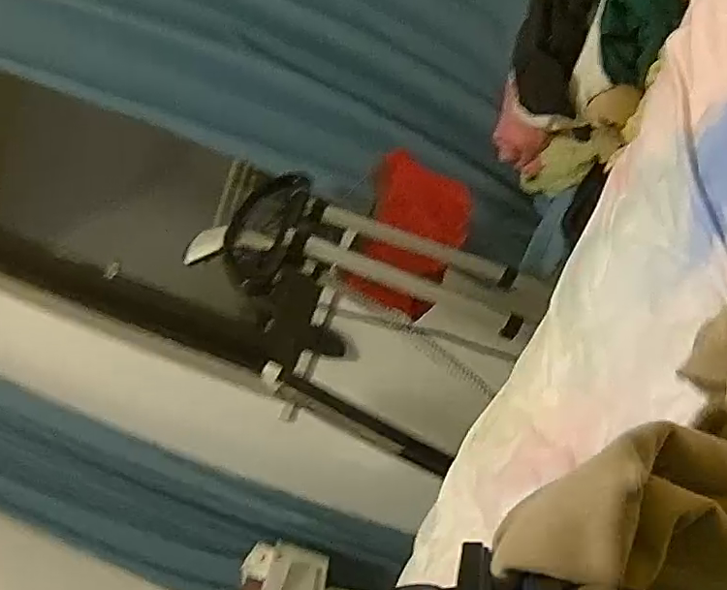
### Is it pixel <360, 175> or pixel <136, 371> that's closer to the camera? Format: JSON
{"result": "pixel <360, 175>"}

### Depth reading at pixel <348, 190>, in meters? Format: JSON
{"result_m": 1.67}

### What's the 3D distance pixel <608, 197> to pixel <142, 540>, in meters? Format: JSON
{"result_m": 1.95}

### Need the closer of pixel <243, 234> and pixel <142, 540> to the camera. Format: JSON
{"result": "pixel <243, 234>"}

### Determine the additional camera distance of pixel <305, 569> over pixel <608, 197>. I need it in meters. Format: JSON
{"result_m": 1.25}

